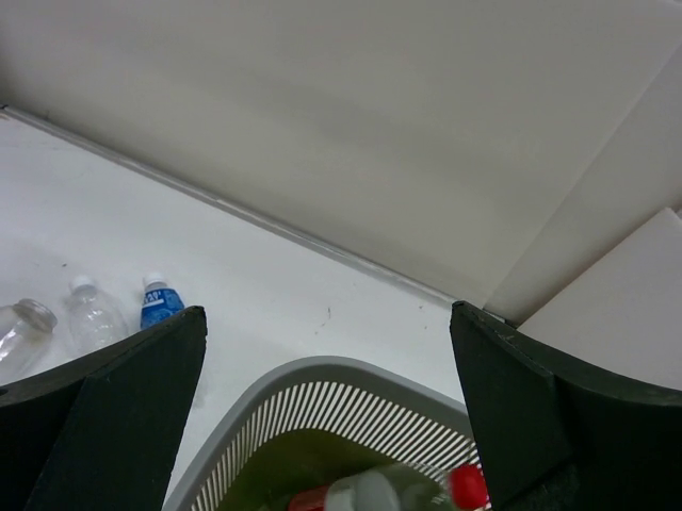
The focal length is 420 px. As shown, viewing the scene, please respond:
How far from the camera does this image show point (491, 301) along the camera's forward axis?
0.821 m

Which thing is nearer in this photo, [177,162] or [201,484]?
[201,484]

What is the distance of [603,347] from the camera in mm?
572

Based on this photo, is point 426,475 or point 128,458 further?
point 426,475

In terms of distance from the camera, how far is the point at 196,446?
52.4cm

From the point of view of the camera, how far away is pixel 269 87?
0.695m

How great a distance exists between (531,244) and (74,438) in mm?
744

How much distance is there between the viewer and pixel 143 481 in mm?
100

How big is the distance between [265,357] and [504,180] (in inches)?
18.16

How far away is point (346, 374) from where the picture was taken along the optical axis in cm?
30.9

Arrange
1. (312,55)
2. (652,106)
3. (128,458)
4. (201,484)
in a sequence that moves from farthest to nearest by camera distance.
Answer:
(312,55), (652,106), (201,484), (128,458)

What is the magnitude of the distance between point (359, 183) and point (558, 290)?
40.7 cm

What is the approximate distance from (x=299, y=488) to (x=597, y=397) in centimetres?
45.4

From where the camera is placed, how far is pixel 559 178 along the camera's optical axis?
2.079 feet

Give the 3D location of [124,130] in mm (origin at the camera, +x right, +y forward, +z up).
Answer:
(-447, 853, 262)

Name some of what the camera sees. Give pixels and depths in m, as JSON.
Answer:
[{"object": "olive bin", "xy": [320, 373], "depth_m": 0.305}]

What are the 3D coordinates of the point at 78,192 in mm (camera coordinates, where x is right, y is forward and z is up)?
(-485, 764, 122)

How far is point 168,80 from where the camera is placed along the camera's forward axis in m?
0.747
